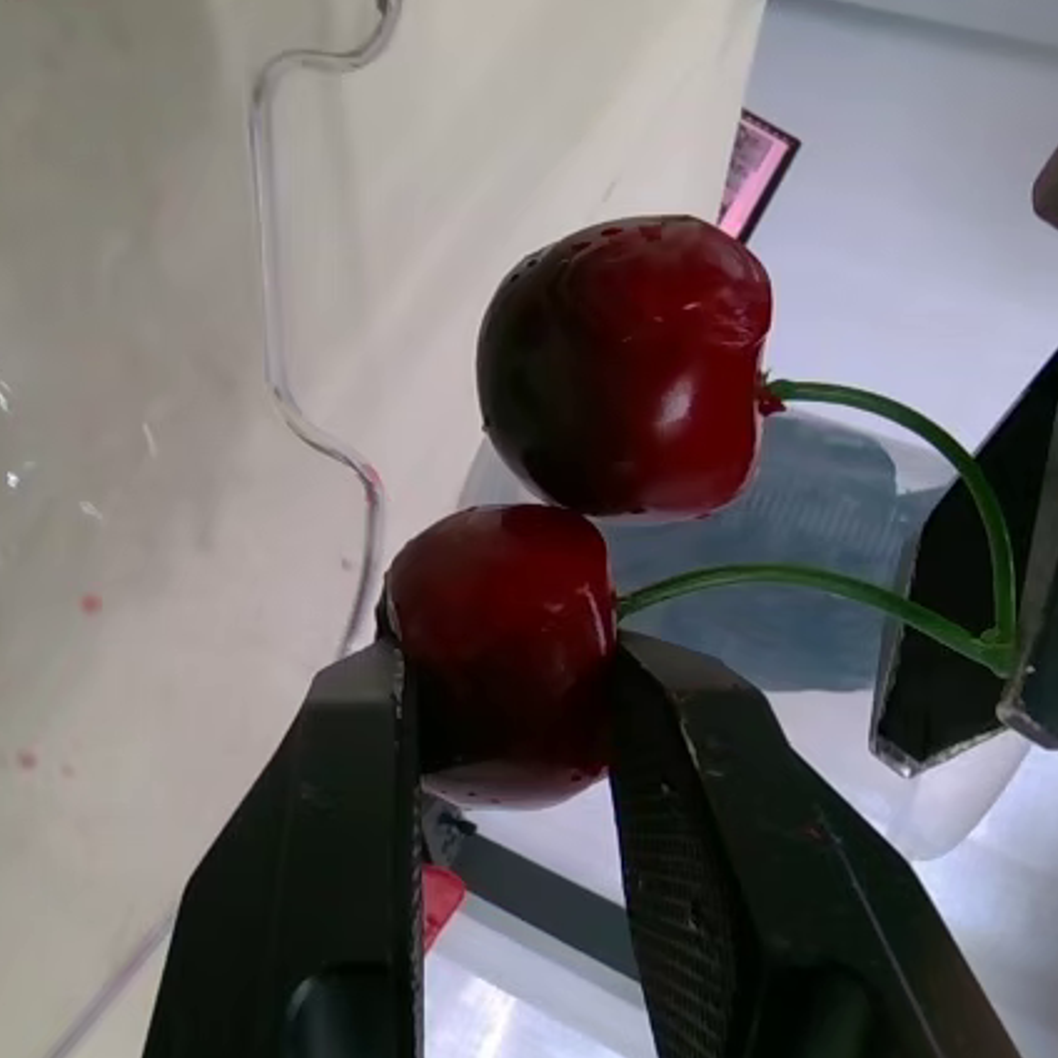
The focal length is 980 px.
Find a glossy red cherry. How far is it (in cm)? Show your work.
Location: (625, 338)
Edges: (623, 220), (623, 512)
Span in pixels = 512 - 220 = 292 px
Real span ≈ 2.8 cm
Distance = focal length × real span / span in pixels = 980 × 2.8 / 292 = 9.4 cm
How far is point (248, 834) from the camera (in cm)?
6.6
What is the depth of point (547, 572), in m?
0.092
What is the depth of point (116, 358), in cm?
20.0
